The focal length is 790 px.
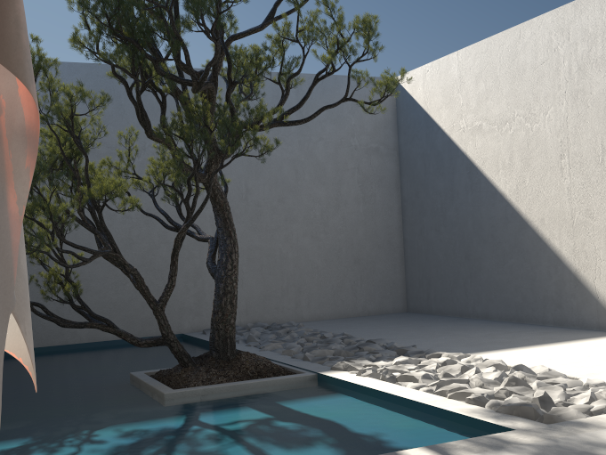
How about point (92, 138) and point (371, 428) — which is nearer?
point (371, 428)

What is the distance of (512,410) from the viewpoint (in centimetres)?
354

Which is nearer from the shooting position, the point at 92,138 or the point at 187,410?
the point at 187,410

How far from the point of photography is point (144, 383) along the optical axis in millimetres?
5157

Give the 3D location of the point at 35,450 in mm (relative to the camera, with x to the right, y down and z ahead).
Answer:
(-1226, 1019, 3592)

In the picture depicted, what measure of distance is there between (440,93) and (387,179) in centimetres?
124

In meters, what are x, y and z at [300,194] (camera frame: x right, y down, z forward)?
(-0.03, -0.36, 8.73)

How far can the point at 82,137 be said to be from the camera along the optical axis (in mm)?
5437

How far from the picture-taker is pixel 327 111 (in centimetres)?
890

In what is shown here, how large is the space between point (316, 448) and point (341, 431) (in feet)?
1.01

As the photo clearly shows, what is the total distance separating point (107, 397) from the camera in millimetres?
4863

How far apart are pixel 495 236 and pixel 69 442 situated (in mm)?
5043

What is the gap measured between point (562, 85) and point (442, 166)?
192 centimetres

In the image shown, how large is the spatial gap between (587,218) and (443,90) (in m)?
2.47

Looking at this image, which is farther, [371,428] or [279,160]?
[279,160]

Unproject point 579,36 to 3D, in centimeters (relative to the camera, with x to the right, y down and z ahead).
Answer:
(230, -158, 656)

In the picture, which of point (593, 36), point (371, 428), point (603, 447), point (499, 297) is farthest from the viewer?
point (499, 297)

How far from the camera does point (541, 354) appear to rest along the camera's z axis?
5304 millimetres

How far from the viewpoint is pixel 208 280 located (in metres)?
8.25

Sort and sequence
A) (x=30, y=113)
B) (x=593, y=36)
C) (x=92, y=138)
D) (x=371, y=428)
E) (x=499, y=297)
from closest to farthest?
1. (x=30, y=113)
2. (x=371, y=428)
3. (x=92, y=138)
4. (x=593, y=36)
5. (x=499, y=297)

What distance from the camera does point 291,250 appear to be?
8651 mm

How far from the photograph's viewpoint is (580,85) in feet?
21.5

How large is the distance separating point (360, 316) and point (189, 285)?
2035 mm
